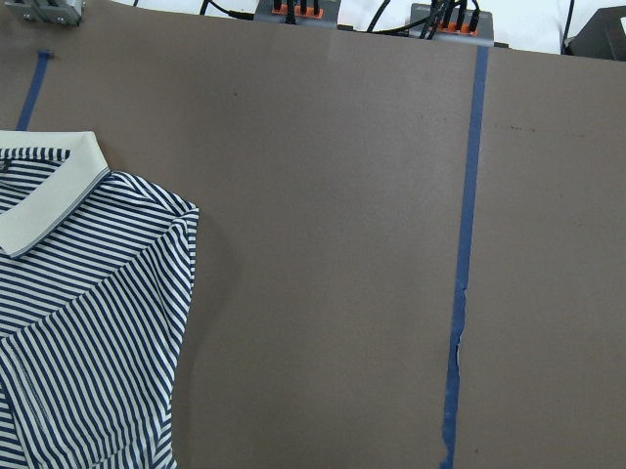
Query: I want to know how far pixel x=41, y=202 is from the camera.
Result: 38.1 cm.
Query: In this picture, how far from the camera is pixel x=126, y=229?
Result: 38.3 cm.
Query: does pixel x=528, y=204 exceed 22 cm in distance from the camera
Yes or no?
Result: Yes.
Query: Who's farther from the camera here, pixel x=285, y=96 or pixel x=399, y=15?
Result: Pixel x=399, y=15.
Query: How far away from the viewer does pixel x=595, y=339 sit?
Result: 35.3 cm.
Query: Could you work out the distance between pixel x=285, y=96 and pixel x=126, y=229?
Result: 18.1 cm.
Query: What's the depth of pixel x=609, y=215 in this frame?
Result: 37.5 cm.
